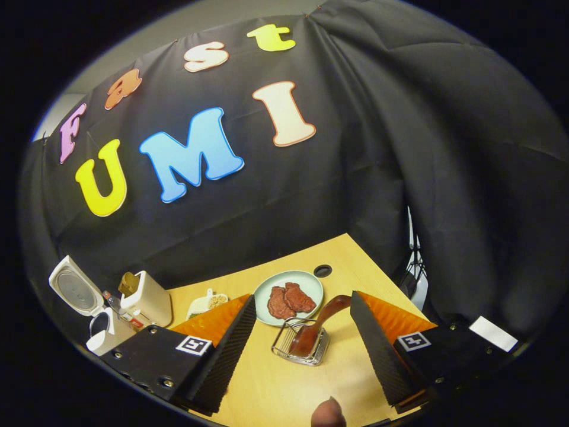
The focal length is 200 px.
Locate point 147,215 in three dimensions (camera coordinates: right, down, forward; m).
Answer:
(-0.552, 0.006, 0.620)

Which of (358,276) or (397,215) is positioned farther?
(397,215)

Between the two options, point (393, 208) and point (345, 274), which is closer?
point (345, 274)

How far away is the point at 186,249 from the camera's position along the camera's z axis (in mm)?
705

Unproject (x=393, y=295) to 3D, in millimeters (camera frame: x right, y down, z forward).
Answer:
(253, 221, 359)

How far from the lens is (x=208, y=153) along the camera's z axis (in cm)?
62.6

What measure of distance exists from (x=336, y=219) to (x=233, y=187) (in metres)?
0.432

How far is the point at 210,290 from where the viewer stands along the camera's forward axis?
22.53 inches

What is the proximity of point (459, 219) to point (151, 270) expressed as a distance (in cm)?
121.8

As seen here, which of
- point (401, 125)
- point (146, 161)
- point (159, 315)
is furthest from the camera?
point (146, 161)

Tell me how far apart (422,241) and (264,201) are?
61.5 centimetres

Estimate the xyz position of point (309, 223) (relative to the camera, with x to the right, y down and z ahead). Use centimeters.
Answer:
(9.9, 4.7, 76.3)

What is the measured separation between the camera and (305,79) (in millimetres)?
575

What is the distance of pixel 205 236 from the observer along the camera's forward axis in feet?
2.329

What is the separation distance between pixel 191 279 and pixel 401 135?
1062 millimetres

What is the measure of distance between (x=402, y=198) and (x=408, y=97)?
45.6 cm

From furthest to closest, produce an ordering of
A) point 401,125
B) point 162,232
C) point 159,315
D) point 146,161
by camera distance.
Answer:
point 162,232, point 146,161, point 401,125, point 159,315

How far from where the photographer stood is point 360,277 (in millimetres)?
458

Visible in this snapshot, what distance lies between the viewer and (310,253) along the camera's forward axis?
63.1 centimetres

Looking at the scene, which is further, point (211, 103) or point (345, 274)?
point (211, 103)

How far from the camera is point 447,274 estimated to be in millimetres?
444

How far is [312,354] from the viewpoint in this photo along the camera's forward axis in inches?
9.20

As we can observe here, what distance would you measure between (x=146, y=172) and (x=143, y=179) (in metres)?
0.033
